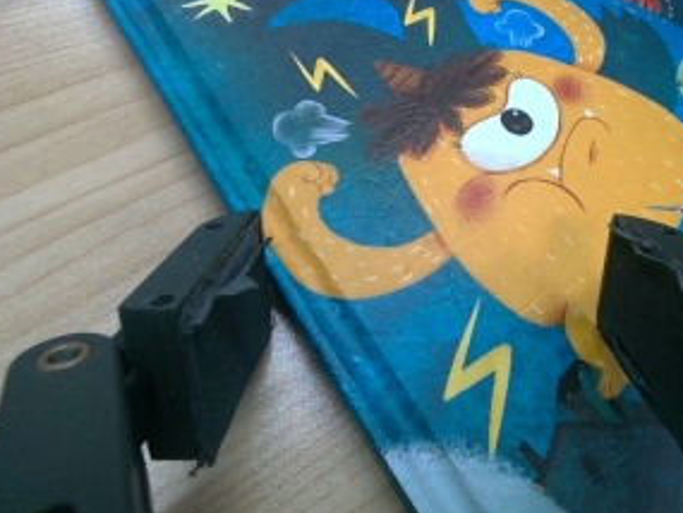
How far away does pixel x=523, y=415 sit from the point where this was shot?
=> 95 mm
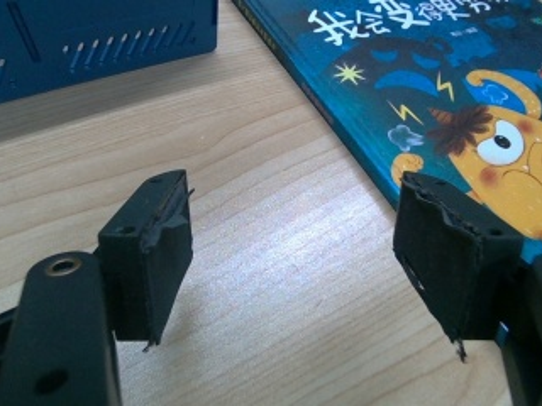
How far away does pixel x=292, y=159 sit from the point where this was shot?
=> 167 mm
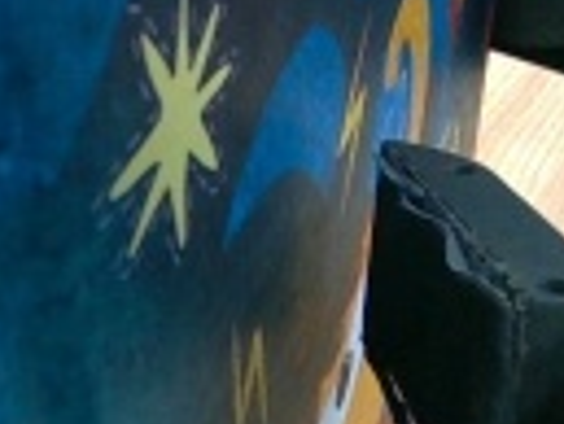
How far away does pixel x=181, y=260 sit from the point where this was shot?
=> 68 mm
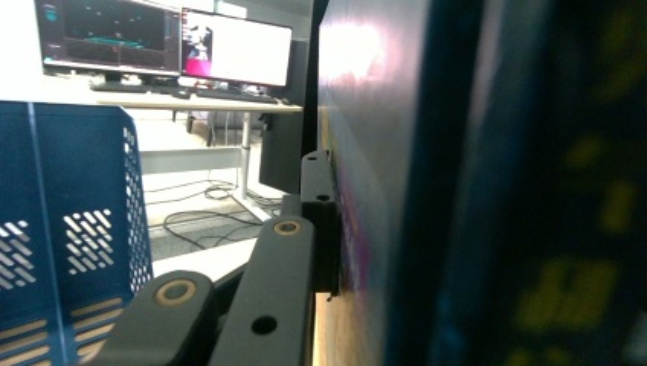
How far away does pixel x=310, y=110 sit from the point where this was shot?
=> 1856 mm
